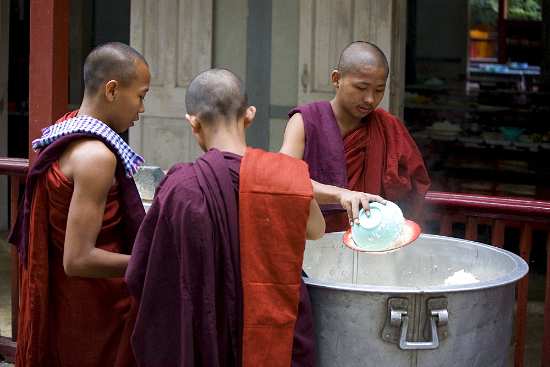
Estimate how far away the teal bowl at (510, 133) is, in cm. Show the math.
Edge pixels: (499, 128), (525, 130)
Physical size: about 25.6 cm
Size in pixels = sqrt((525 - 499)^2 + (130 - 128)^2) = 26 px
Focal length: about 620 px
Distance from the camera = focal length * physical size / size in pixels = 620 * 25.6 / 26 = 610.5 cm
